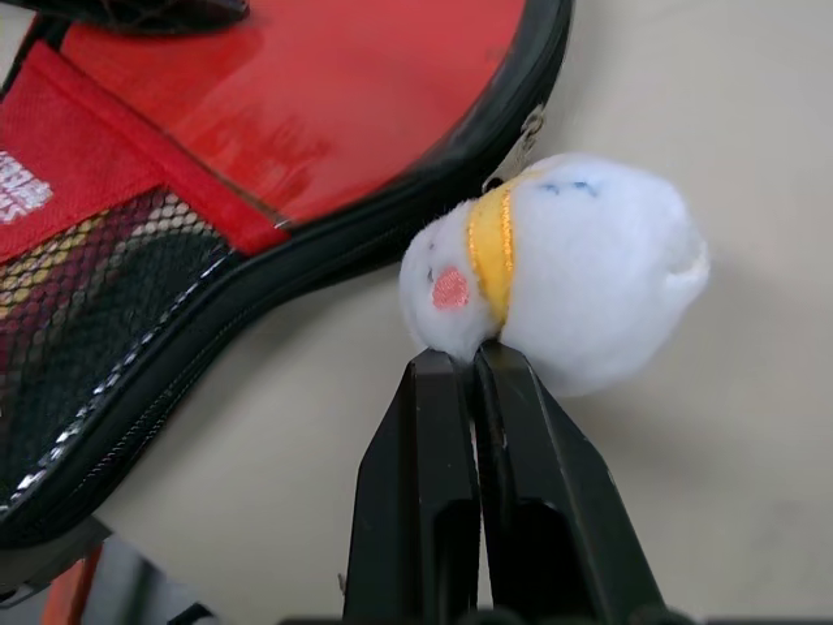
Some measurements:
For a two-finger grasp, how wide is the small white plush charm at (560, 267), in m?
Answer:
about 0.05 metres
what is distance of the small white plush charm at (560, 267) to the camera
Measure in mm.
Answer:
about 85 millimetres
